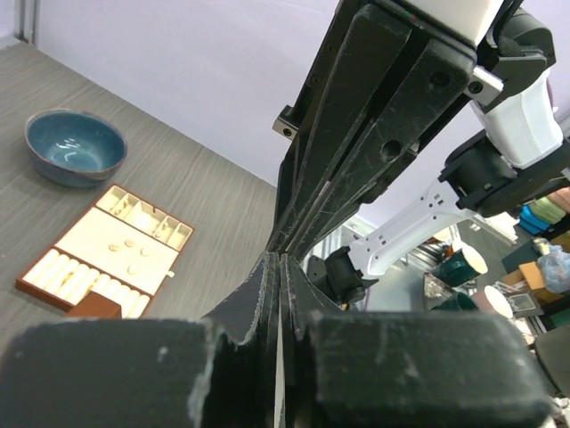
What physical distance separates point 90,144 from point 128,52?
0.255 metres

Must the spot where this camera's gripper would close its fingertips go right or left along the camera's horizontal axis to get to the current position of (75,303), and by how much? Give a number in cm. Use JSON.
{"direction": "left", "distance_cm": 26.4}

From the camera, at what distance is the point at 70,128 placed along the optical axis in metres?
0.577

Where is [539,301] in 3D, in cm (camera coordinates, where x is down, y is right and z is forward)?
(77.1, 227.5, 310.3)

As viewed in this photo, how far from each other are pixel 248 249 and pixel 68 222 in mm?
306

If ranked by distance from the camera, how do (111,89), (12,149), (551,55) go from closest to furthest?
1. (551,55)
2. (12,149)
3. (111,89)

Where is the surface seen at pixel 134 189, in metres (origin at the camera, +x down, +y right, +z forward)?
(-0.047, -0.271, 0.622)

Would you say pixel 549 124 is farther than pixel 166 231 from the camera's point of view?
No

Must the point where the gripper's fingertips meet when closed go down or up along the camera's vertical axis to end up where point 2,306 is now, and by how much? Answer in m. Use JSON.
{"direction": "down", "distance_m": 0.091}

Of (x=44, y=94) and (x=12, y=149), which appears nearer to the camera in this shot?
(x=12, y=149)

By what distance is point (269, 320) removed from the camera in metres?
0.080

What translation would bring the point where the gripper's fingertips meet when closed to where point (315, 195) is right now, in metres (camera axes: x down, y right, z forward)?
(-0.027, 0.017, 0.011)

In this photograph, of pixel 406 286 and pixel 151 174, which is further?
pixel 406 286

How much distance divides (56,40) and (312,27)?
54.3cm

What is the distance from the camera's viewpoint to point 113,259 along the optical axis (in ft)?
1.643

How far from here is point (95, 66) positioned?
29.82 inches

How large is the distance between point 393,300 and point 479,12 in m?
0.755

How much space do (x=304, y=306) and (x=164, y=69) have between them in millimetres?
780

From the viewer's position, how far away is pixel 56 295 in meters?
0.435

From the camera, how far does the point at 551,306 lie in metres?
3.098

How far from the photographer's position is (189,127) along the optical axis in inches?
32.40

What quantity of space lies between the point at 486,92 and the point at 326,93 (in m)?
0.071

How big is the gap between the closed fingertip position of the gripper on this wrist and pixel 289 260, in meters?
0.022

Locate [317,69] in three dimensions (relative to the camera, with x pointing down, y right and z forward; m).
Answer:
(-0.069, 0.015, 0.165)

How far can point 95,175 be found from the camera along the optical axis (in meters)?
0.534

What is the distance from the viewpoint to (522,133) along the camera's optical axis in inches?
14.02

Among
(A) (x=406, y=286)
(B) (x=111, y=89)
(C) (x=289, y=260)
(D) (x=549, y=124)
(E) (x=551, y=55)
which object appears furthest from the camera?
(A) (x=406, y=286)
